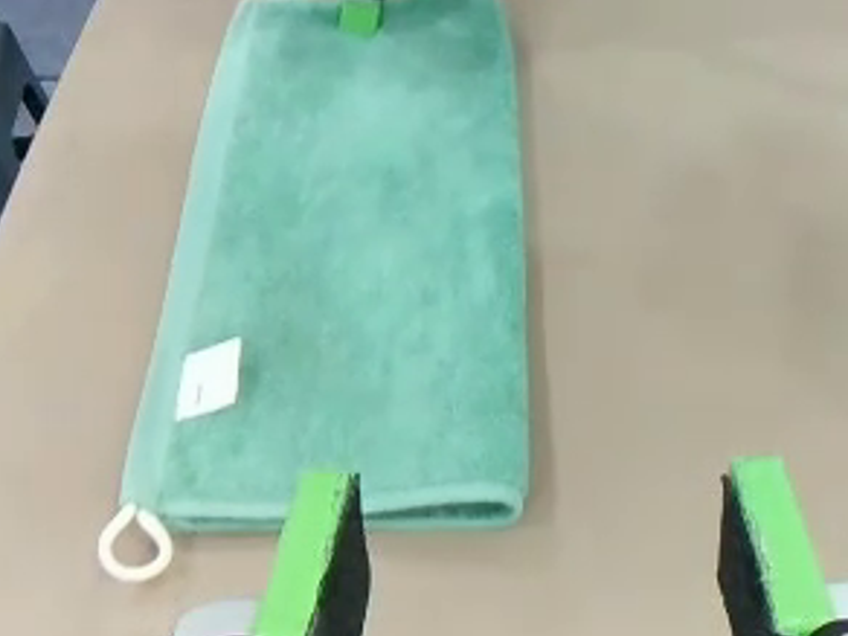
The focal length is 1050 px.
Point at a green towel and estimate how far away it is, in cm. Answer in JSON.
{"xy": [349, 230], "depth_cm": 52.3}
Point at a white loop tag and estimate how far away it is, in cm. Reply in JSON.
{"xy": [129, 515], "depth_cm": 41.2}
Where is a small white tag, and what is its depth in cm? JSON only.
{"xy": [207, 378], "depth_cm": 46.1}
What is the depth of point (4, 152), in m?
1.331
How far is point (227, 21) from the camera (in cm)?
63.6
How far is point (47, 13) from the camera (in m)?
2.058
